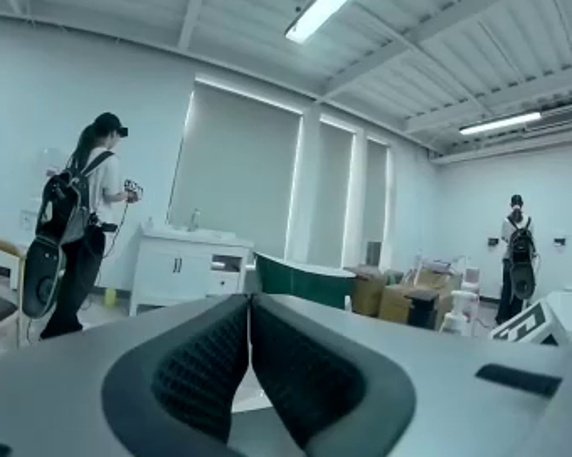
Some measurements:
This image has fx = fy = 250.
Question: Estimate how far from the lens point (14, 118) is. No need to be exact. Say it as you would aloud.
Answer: Five feet.

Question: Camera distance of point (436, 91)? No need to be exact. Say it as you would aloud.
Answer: Ten feet.

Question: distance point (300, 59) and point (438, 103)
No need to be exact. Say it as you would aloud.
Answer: Eight feet.

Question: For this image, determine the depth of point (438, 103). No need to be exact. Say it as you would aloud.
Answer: Eleven feet.

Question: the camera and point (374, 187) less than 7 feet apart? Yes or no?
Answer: No.

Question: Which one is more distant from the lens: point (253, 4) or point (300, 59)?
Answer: Point (300, 59).

